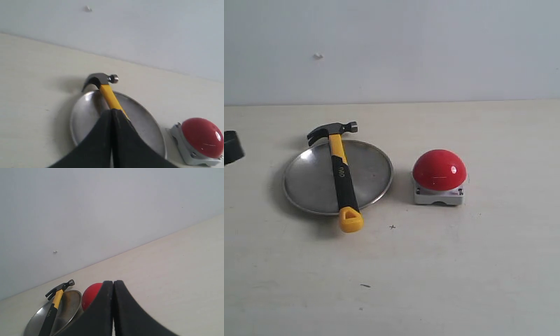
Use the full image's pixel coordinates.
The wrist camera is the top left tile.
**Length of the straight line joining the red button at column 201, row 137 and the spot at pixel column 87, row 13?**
385mm.

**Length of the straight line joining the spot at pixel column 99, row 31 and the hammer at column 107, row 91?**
198mm.

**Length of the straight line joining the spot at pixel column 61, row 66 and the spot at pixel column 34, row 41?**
112mm.

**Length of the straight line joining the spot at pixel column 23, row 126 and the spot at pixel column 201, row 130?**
336mm.

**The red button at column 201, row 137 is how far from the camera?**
350mm.

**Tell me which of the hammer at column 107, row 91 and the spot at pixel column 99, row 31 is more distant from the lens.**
The spot at pixel column 99, row 31.

